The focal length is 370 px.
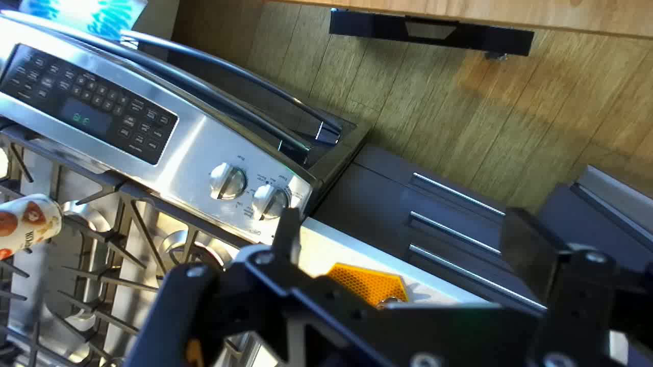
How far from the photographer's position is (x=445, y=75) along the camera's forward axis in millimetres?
1394

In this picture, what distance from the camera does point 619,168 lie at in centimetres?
132.5

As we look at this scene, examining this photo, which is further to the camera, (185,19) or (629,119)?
(185,19)

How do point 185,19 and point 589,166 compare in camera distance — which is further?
point 185,19

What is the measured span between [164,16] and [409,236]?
1.22 metres

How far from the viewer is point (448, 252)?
26.83 inches

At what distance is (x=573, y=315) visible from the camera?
86 millimetres

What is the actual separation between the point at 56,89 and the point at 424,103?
117.3 centimetres

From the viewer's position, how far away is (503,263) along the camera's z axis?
0.72 metres

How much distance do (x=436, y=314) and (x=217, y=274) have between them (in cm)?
6.3

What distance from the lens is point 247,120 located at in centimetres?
70.0

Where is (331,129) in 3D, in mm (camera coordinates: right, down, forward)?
(4, -152, 1012)

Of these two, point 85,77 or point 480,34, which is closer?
point 85,77

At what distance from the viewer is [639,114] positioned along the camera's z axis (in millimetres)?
1267

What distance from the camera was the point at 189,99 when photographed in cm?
57.3

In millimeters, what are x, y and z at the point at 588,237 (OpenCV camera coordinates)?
(733, 149, 1061)

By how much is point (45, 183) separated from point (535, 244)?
0.71 m

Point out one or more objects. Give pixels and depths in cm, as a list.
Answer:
- trivet (367, 282): 56.3 cm
